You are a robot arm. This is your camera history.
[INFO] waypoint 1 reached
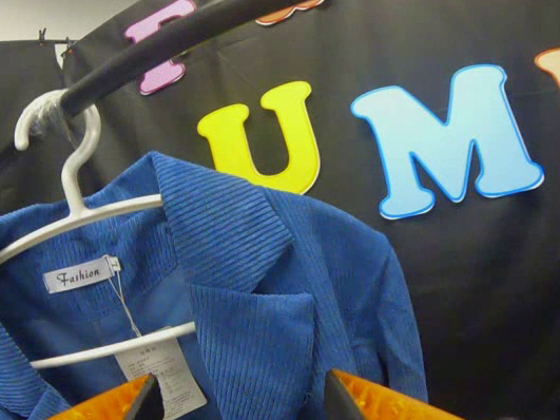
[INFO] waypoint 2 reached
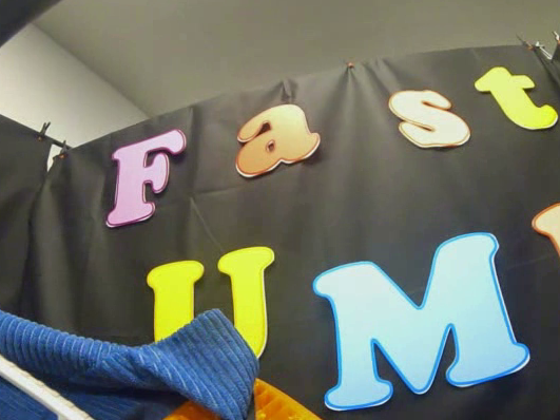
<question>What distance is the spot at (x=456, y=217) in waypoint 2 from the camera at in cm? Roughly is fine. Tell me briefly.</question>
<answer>The camera is 58 centimeters from the spot at (x=456, y=217) in waypoint 2.</answer>
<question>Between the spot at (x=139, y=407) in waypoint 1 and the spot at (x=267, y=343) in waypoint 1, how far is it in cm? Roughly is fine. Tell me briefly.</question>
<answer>Straight line: 11 centimeters.</answer>
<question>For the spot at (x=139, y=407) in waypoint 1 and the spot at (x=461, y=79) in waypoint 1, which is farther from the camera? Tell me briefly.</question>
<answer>The spot at (x=461, y=79) in waypoint 1 sits farther back.</answer>
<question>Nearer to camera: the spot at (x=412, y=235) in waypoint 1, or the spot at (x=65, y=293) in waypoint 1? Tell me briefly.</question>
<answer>The spot at (x=65, y=293) in waypoint 1, by the look of it.</answer>
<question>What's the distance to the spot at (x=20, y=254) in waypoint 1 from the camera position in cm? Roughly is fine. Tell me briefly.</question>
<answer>Close to 17 centimeters.</answer>
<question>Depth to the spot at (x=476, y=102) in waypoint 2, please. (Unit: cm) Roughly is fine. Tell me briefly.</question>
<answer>Around 70 centimeters.</answer>
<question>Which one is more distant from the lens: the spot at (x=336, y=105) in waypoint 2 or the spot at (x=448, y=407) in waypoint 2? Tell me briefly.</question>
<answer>That would be the spot at (x=336, y=105) in waypoint 2.</answer>
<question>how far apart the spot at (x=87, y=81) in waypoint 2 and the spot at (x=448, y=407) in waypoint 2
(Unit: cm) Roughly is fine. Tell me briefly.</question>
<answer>Around 264 centimeters, point to point.</answer>
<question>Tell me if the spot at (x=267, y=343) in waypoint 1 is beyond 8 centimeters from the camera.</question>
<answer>Yes.</answer>
